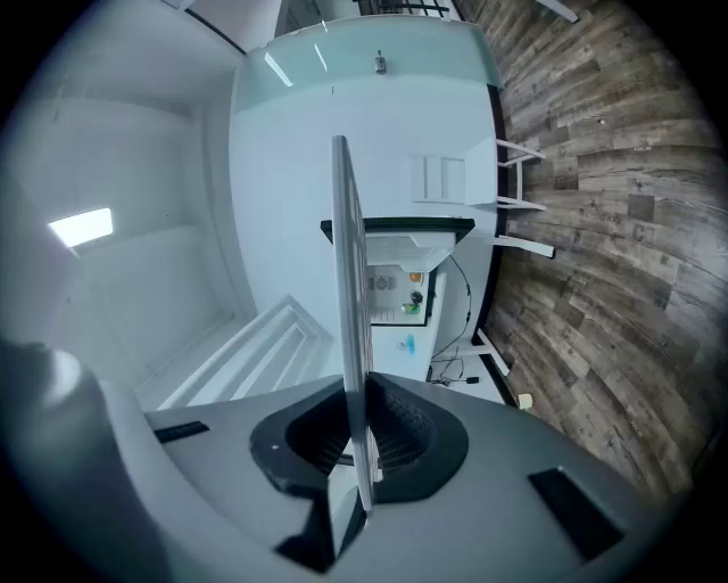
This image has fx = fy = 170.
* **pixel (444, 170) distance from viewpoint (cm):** 105
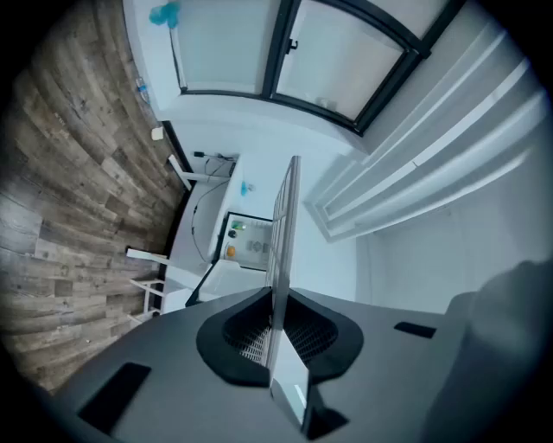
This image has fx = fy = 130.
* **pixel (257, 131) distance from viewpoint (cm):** 86
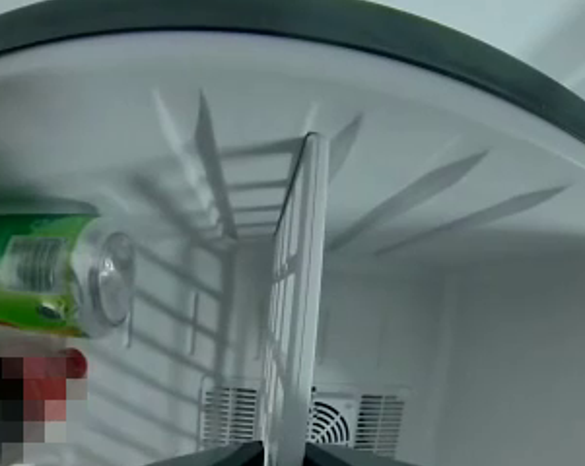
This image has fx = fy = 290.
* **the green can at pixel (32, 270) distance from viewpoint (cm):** 10
